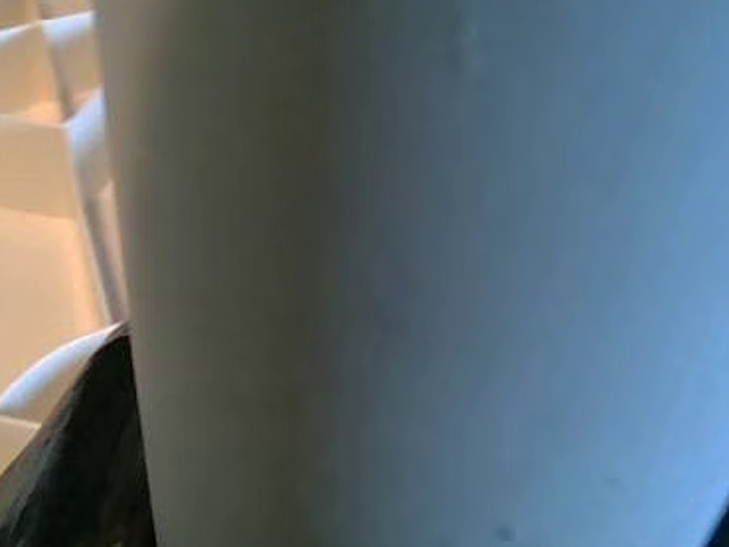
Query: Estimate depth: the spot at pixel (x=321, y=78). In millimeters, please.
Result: Roughly 48mm.
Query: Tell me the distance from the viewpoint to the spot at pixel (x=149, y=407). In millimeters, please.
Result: Roughly 59mm.
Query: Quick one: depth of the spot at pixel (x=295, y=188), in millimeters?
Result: Roughly 52mm.
